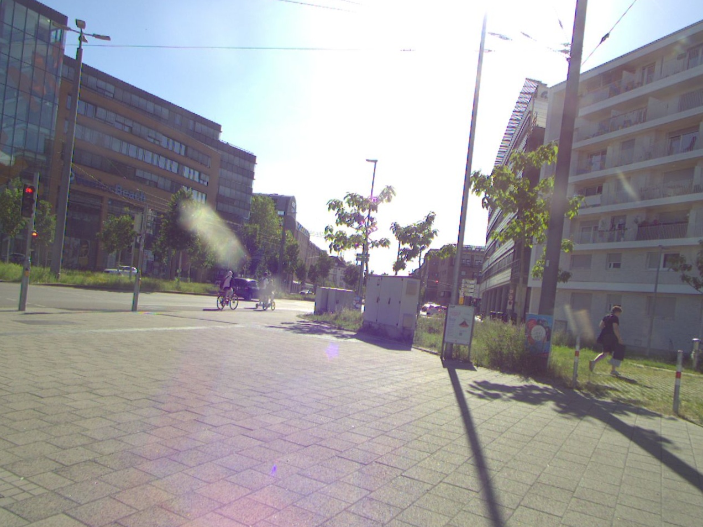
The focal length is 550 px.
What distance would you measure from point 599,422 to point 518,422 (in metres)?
1.33

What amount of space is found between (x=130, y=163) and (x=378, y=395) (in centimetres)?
8119

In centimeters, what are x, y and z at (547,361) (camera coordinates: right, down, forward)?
(424, 206, 1186)

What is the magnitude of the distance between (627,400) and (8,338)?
10.6 m

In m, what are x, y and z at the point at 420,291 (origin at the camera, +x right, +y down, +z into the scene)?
(2.10, 0.85, 16.70)

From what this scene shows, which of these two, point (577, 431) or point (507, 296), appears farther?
point (507, 296)

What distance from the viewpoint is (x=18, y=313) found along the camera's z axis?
527 inches

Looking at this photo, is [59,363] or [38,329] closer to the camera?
[59,363]

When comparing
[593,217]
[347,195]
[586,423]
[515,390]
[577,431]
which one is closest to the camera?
[577,431]

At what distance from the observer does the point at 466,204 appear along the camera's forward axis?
1311 centimetres

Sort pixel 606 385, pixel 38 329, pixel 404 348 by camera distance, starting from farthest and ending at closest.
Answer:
pixel 404 348 > pixel 606 385 > pixel 38 329

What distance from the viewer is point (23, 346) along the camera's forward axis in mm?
8290

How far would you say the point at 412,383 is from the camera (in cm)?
862

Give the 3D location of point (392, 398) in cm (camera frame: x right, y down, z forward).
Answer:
(54, 173, 721)

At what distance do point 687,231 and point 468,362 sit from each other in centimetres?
3062

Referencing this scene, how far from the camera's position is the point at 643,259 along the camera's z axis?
39.5 m

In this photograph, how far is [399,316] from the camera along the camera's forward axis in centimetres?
1643

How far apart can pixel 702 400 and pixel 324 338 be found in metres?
8.62

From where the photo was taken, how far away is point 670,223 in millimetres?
38052

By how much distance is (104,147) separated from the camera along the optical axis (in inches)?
2989

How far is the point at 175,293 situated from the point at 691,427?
30.4 m

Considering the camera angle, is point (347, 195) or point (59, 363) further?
point (347, 195)

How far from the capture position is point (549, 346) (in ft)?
38.7
